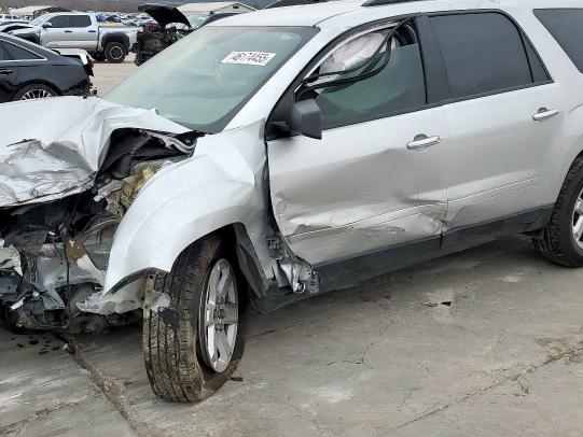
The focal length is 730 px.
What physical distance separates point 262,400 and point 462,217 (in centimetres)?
165

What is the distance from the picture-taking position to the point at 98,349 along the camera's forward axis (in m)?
3.94

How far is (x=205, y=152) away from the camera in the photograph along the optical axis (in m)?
3.29

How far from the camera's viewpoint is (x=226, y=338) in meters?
3.56

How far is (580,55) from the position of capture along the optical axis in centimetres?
489

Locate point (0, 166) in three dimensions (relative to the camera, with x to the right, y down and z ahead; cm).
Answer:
(-131, -24, 327)

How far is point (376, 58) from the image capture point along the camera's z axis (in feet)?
13.0

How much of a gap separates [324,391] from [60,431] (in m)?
1.20

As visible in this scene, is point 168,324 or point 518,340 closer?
point 168,324

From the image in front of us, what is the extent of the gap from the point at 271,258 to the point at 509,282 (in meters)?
2.08

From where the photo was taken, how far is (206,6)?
67.9 feet

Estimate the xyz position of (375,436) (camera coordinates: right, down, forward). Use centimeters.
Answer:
(35, 92, 312)

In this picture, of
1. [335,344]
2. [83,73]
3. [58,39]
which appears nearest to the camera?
[335,344]

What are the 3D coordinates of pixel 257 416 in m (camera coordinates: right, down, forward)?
(-0.15, 0.88, 3.27)

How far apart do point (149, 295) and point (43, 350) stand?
113cm

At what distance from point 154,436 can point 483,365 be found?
1.69m

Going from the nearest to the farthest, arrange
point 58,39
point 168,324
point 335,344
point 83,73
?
point 168,324
point 335,344
point 83,73
point 58,39

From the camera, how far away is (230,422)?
321 cm

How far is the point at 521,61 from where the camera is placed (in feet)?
15.0

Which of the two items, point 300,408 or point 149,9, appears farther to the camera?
point 149,9

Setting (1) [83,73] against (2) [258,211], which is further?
(1) [83,73]

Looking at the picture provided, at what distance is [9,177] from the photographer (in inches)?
127

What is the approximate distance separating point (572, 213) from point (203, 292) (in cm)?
282
